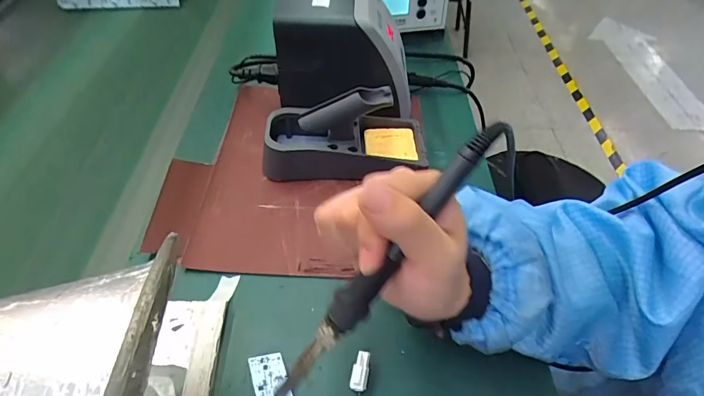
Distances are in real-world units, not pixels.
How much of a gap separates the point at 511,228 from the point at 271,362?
0.635ft

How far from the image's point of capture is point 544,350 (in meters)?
0.307

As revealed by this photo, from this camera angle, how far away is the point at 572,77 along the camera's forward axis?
1921 mm

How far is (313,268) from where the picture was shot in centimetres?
37.3

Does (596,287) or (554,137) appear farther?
(554,137)

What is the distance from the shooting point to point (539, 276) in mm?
271

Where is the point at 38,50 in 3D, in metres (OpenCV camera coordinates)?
(-0.529, -0.249, 0.716)

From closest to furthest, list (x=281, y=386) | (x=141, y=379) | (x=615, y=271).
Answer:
1. (x=141, y=379)
2. (x=281, y=386)
3. (x=615, y=271)

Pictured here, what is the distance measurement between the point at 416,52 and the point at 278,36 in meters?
0.241

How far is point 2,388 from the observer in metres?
0.143

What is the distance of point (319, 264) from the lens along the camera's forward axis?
0.374 meters

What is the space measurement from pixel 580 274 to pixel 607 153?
153.8cm

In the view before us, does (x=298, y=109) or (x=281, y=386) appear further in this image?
(x=298, y=109)

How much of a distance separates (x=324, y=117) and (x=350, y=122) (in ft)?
0.088

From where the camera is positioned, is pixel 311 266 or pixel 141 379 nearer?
pixel 141 379

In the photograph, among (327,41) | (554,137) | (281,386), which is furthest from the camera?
(554,137)

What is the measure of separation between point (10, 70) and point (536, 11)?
2398 millimetres

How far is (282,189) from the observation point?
1.423 feet

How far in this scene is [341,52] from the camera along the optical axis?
1.483 feet

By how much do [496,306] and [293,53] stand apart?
1.095 feet

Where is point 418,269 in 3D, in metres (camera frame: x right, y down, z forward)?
(0.035, 0.037, 0.220)

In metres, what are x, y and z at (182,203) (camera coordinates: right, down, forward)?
(-0.164, 0.006, 0.410)

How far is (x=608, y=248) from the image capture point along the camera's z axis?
346 millimetres
